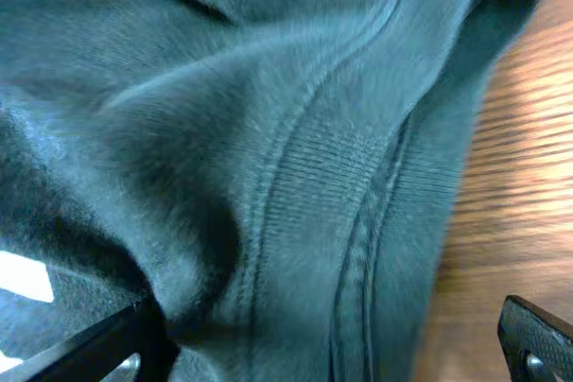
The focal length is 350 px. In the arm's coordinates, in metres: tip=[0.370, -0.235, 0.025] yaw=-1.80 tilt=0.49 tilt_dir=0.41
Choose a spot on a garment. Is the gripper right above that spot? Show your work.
Garment: at (233, 134)
Going straight down, the gripper lands at: (352, 289)
Offset right in the image ≈ -0.040 m
Offset up in the image ≈ 0.051 m
Image right, in the arm's axes = (cos(yaw), sin(yaw)) = (cos(-1.80), sin(-1.80)) = (-0.227, -0.974)
Image up, in the arm's axes = (-sin(yaw), cos(yaw)) = (0.974, -0.227)
Move = offset right × image right + offset up × image up = -0.040 × (-0.227, -0.974) + 0.051 × (0.974, -0.227) = (0.059, 0.027) m
Goal = tip + move = (0.370, -0.235) + (0.059, 0.027) = (0.429, -0.208) m
Distance to move = √(0.059² + 0.027²) = 0.065 m
Lined up (within 0.02 m)? 0.065 ≥ 0.02, so no
